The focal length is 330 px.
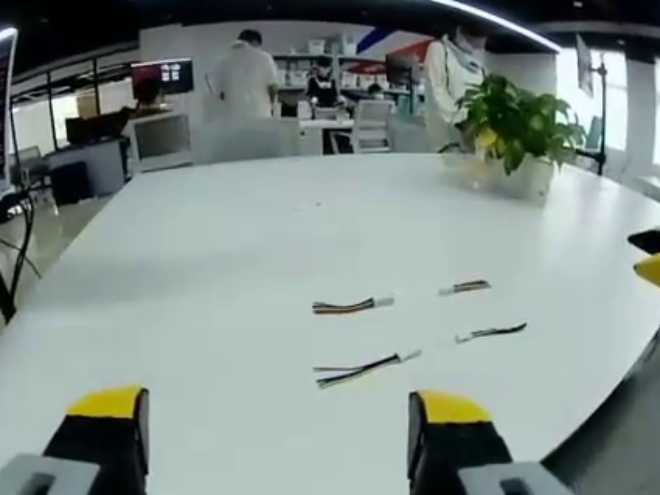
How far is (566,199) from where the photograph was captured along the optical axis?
82.3cm

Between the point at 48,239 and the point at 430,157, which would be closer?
the point at 430,157

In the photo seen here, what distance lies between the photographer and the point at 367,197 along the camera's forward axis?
734 mm

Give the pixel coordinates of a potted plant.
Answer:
(517,132)

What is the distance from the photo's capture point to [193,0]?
3.790 meters

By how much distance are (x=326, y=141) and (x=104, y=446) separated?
3.330 m

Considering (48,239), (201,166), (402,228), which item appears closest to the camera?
(402,228)

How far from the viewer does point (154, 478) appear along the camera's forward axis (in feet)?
0.503

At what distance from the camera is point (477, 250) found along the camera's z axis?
48.6 centimetres

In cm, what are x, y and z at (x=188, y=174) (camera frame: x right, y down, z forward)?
(-46.7, -24.5, 100.1)

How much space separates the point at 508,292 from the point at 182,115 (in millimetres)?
2108

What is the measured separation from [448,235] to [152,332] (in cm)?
47.2

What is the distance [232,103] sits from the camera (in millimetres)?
2294

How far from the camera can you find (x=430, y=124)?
163.2 centimetres

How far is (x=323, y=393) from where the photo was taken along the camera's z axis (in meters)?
0.242

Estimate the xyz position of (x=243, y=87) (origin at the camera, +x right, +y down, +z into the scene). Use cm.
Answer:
(-64.2, -124.0, 225.4)

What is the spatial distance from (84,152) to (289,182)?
4299mm

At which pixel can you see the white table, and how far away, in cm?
(225,275), 40.7 cm

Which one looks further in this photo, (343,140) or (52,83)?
(52,83)
